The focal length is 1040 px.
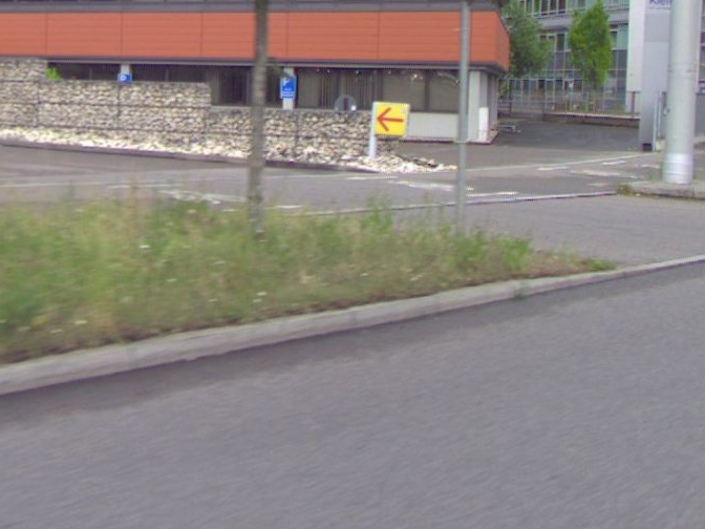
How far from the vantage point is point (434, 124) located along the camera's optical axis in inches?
1659

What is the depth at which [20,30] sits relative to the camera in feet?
143

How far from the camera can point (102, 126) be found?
22.7m

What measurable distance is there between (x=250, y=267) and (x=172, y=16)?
36.1 metres

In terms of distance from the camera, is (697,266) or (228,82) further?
(228,82)

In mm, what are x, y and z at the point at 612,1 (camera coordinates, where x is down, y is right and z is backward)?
(-19234, 19121, -83993)

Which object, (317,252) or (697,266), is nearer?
(317,252)

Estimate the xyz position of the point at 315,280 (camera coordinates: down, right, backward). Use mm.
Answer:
(124, -300, -8271)

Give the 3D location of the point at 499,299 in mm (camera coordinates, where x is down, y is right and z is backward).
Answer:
(262, 1165, -9404)

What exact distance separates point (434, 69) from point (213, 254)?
115ft

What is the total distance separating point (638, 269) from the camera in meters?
11.5

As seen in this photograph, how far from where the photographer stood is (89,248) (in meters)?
7.61

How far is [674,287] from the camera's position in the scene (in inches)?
420

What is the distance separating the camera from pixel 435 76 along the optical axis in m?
42.3

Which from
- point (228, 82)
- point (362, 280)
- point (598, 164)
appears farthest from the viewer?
point (228, 82)

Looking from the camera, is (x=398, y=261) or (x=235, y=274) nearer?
(x=235, y=274)

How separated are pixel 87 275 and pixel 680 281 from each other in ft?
20.0

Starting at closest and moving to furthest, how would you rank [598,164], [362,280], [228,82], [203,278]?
[203,278], [362,280], [598,164], [228,82]

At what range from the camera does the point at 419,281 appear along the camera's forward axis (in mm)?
8833

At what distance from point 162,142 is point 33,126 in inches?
153

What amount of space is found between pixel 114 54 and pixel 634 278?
35.3m

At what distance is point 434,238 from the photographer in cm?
1082

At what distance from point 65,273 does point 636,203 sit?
39.6ft
